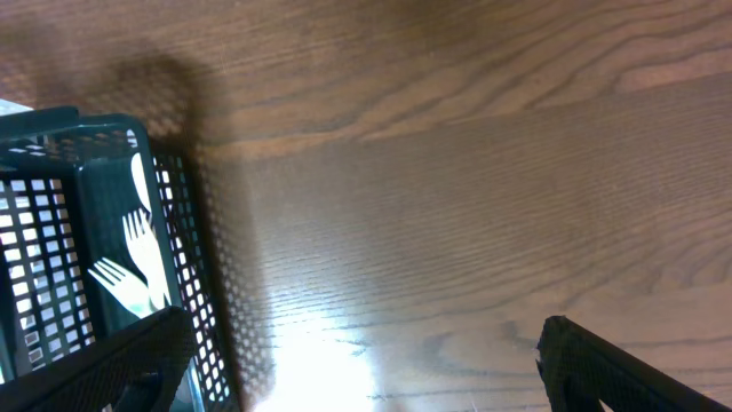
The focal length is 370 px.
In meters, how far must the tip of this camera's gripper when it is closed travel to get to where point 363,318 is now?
0.243

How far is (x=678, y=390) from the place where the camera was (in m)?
0.061

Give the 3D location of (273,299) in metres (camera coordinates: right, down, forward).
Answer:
(-0.079, 0.084, 0.329)

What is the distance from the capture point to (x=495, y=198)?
1.050ft

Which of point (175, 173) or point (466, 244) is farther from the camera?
point (466, 244)

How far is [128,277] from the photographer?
1.030 feet

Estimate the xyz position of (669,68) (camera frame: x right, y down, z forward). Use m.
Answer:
(0.260, -0.115, 0.311)

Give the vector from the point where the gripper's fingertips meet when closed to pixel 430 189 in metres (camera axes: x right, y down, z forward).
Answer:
(0.059, -0.048, 0.226)

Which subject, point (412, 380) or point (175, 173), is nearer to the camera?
point (175, 173)

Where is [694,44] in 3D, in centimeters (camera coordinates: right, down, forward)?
(27.9, -13.5, 30.9)

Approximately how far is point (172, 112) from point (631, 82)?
39.4cm

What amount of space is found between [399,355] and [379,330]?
0.097 ft

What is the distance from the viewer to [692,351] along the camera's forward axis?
1.068 ft

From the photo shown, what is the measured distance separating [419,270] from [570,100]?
19.4 centimetres

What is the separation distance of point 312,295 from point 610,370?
278mm

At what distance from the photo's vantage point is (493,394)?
0.331 m

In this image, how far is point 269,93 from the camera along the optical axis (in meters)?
0.317

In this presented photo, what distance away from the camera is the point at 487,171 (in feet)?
1.045

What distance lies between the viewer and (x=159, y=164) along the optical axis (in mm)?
255

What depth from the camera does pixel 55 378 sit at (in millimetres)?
61

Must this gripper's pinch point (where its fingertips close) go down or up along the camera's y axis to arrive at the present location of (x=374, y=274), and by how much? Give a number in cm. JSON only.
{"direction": "down", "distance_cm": 2.6}

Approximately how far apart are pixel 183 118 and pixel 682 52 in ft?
1.403

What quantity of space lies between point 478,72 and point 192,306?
11.61 inches

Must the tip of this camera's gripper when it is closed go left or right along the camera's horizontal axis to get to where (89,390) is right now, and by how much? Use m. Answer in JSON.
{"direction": "left", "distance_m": 0.046}
